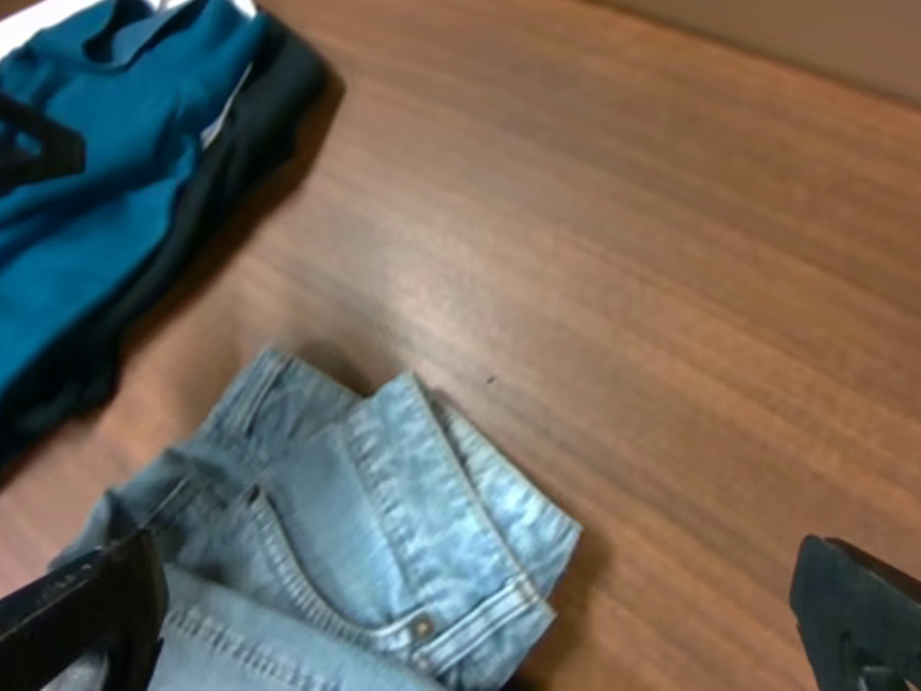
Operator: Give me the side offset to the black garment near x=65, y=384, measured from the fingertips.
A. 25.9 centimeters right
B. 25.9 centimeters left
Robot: B
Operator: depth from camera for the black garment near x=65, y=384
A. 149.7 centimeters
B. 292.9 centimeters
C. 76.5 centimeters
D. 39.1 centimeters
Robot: D
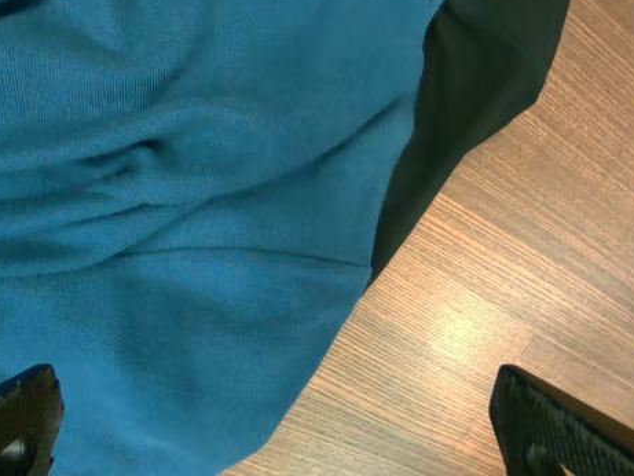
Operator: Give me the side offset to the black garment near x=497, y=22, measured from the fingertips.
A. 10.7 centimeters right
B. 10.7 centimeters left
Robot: A
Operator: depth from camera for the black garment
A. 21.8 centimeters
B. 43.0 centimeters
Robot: A
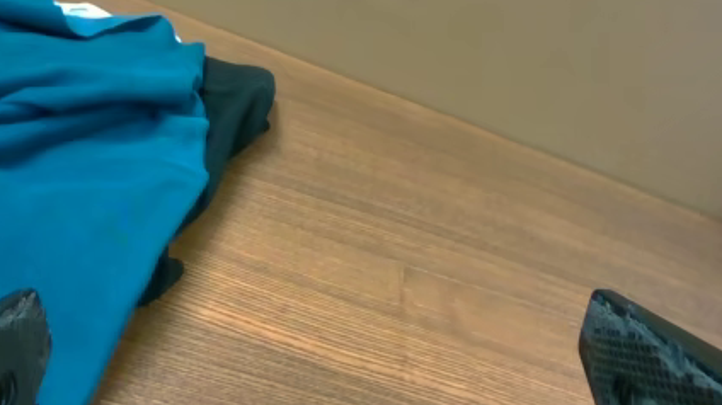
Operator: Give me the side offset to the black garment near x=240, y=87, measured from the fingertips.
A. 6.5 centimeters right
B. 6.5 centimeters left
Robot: B
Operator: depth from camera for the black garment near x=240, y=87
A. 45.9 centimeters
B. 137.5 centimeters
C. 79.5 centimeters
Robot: A
